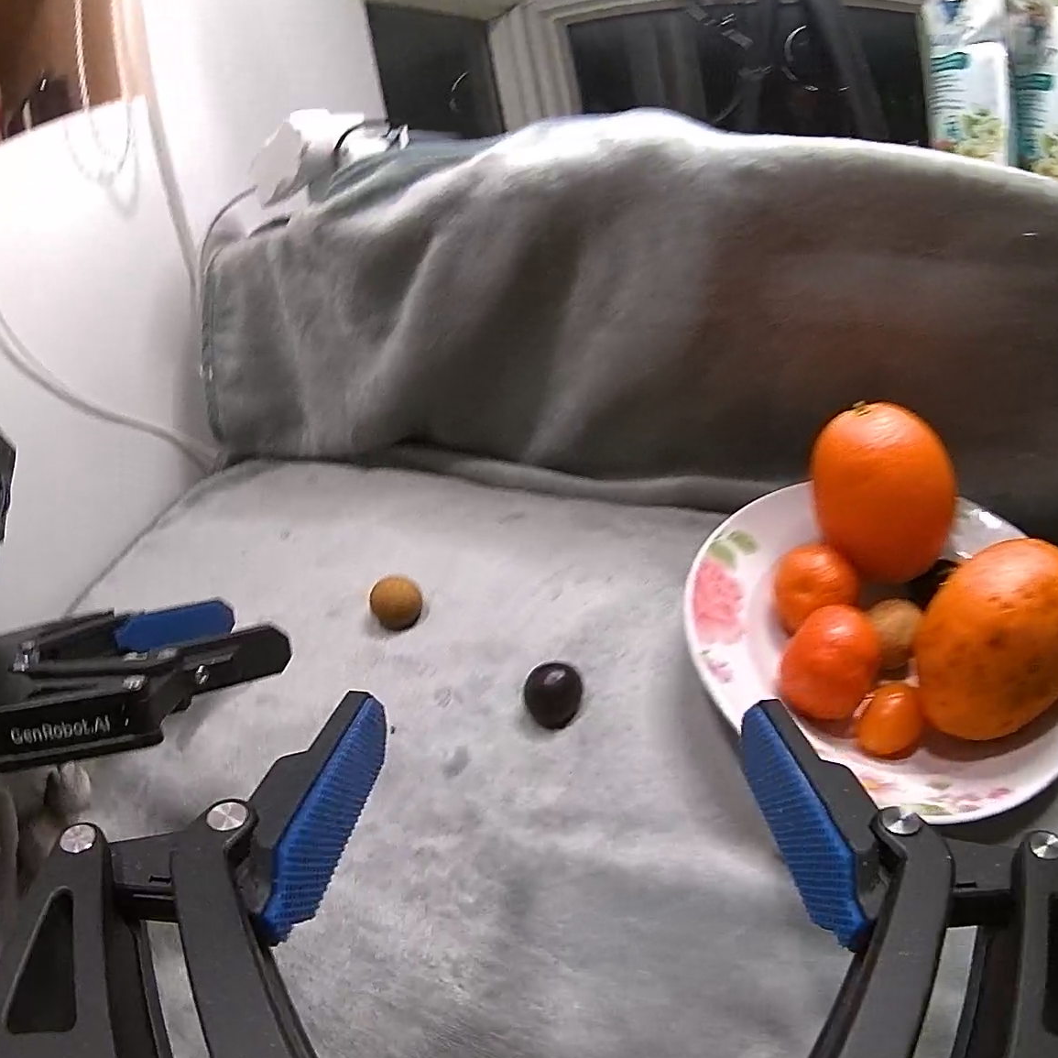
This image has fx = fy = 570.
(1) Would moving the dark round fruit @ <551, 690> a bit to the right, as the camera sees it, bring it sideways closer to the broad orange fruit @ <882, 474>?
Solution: Yes
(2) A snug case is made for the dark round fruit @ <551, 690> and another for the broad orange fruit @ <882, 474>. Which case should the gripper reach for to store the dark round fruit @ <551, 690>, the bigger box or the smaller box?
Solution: The smaller box
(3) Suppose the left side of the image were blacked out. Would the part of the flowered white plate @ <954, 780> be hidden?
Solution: No
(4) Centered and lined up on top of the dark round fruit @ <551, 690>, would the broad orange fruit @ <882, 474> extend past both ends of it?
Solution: Yes
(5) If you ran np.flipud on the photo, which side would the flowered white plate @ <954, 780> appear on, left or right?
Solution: Right
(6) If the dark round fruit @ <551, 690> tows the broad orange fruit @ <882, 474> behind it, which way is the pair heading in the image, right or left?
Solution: Left
